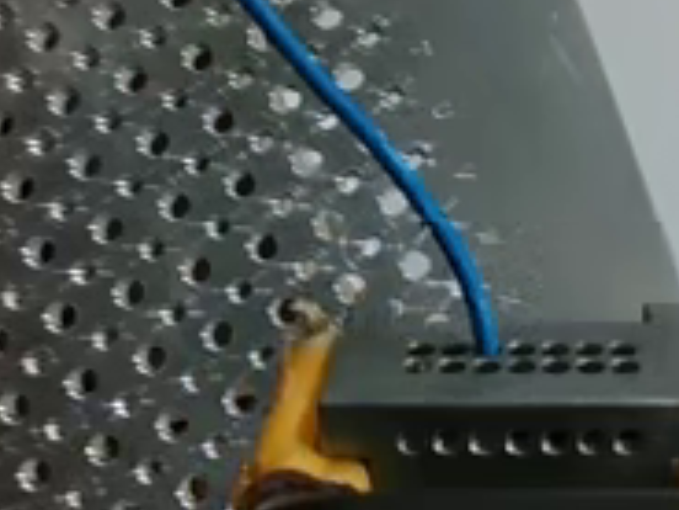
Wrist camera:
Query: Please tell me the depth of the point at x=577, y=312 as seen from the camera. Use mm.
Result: 319mm.
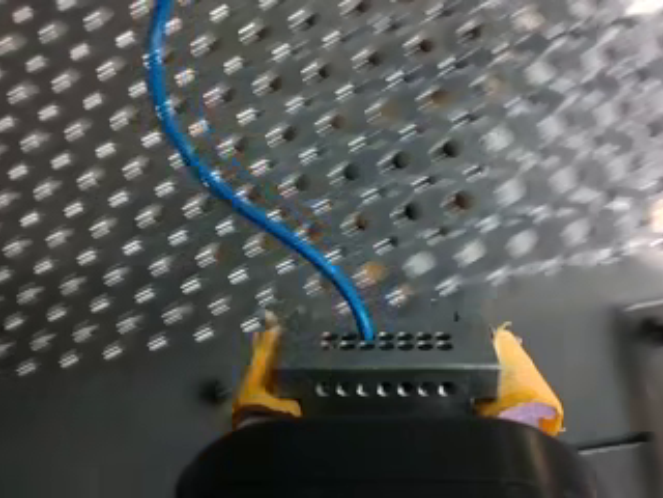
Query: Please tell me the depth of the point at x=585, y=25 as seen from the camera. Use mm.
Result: 220mm.
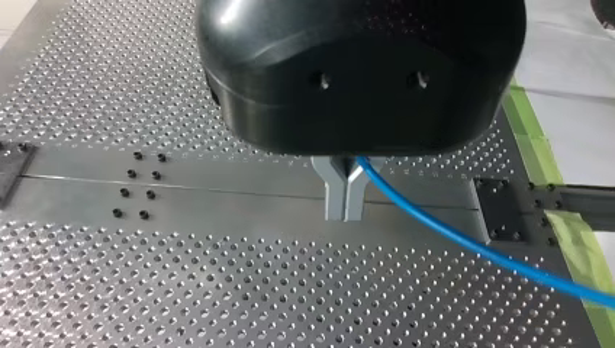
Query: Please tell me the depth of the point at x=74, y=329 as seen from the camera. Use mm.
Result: 431mm.
